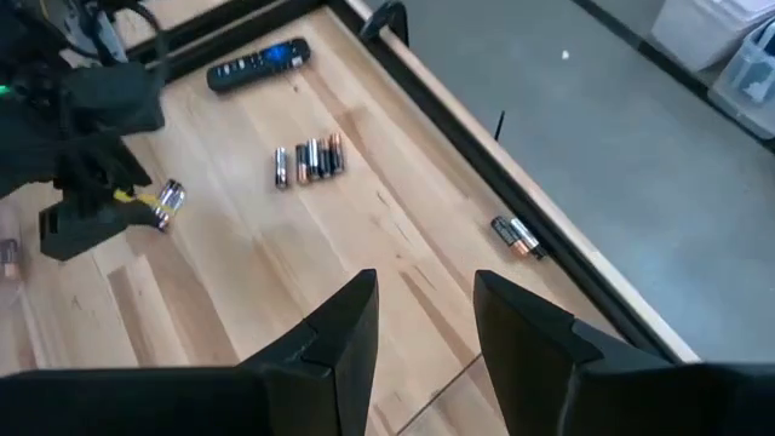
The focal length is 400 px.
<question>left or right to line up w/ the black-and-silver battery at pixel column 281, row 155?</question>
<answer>left</answer>
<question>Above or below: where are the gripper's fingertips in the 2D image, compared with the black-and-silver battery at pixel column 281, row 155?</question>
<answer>below</answer>
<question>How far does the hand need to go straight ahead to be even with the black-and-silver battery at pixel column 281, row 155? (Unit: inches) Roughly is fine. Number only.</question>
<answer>14</answer>
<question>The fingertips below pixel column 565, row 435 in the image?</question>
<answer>no</answer>
